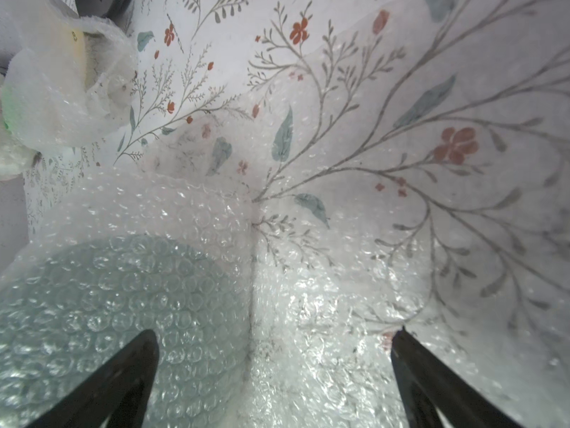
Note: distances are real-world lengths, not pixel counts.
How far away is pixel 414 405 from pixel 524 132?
104 millimetres

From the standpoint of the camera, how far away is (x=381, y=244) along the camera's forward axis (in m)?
0.127

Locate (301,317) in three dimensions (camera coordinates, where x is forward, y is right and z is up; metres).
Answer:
(0.156, 0.010, -0.062)

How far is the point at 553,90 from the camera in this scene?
0.092 meters

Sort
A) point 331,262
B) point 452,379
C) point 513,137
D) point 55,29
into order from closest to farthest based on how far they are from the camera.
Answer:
1. point 452,379
2. point 513,137
3. point 331,262
4. point 55,29

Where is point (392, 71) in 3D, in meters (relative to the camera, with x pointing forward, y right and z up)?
(0.120, 0.053, 0.066)

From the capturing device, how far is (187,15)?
7.82 inches

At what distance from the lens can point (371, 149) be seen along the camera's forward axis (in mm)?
127

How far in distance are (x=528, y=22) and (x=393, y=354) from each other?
5.17 inches

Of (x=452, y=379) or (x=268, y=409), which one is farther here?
(x=268, y=409)

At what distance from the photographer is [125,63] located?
247 millimetres

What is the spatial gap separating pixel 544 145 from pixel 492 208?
27mm

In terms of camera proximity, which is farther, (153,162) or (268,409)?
(153,162)

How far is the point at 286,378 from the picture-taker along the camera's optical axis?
16.4cm

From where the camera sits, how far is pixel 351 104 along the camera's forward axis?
13.1 centimetres

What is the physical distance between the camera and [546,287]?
0.317ft

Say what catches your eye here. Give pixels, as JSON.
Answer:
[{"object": "wrap", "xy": [195, 222]}]

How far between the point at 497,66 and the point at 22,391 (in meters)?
0.228
